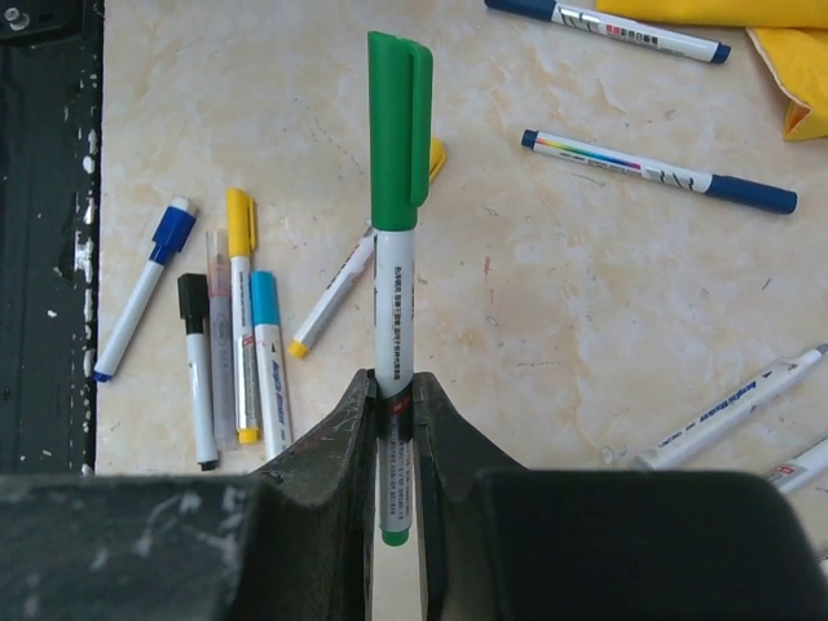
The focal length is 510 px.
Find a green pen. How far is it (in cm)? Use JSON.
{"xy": [401, 65], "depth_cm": 10.3}
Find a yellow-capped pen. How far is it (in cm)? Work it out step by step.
Position in the image: (239, 201)
Endpoints: (240, 190), (249, 442)
Apparent size = sqrt((249 - 240)^2 + (442 - 190)^2) = 252 px
Actual size ≈ 13.9 cm
Distance from the camera = focal length * actual size / apparent size = 510 * 13.9 / 252 = 28.1 cm
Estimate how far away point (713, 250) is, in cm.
26.1
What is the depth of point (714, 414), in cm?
23.5
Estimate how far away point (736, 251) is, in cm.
26.0
